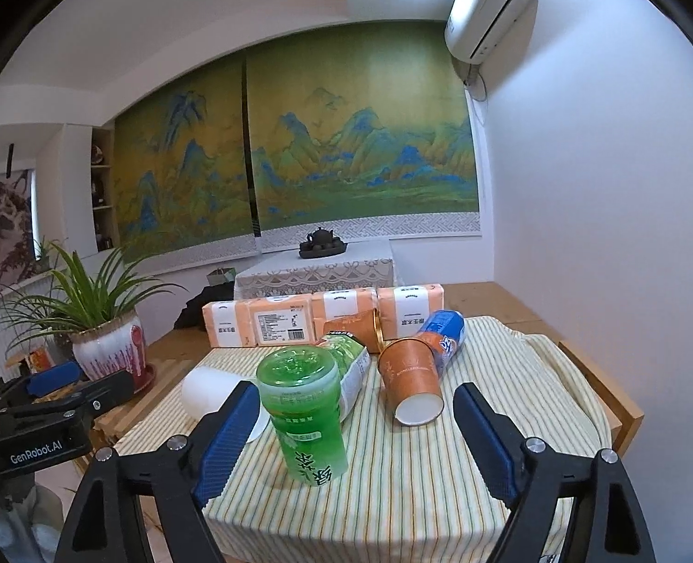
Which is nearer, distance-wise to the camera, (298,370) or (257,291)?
(298,370)

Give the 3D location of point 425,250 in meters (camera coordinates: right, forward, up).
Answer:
(0.506, 1.791, 0.205)

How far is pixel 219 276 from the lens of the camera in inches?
70.88

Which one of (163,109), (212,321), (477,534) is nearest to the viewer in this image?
(477,534)

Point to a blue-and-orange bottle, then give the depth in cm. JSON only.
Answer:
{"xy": [444, 334], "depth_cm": 35.9}

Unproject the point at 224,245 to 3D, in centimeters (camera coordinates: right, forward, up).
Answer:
(-86.7, 190.2, 26.6)

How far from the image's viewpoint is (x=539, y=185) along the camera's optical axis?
103.7cm

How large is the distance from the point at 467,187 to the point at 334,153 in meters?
0.871

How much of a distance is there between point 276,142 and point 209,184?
57.1cm

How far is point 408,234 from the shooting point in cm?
177.8

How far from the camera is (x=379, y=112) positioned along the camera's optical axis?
159.0cm

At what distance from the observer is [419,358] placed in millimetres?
299

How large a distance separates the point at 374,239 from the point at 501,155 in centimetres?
96.7

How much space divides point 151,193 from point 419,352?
2435 millimetres

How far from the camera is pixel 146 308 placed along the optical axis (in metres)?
2.150

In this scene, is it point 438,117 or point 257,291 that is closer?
point 257,291

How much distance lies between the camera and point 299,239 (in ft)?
6.120

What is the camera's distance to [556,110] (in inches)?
29.47

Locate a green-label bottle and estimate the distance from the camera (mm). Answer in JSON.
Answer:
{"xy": [305, 422], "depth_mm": 190}

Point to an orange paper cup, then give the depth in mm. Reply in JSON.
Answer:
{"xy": [412, 380], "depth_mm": 271}
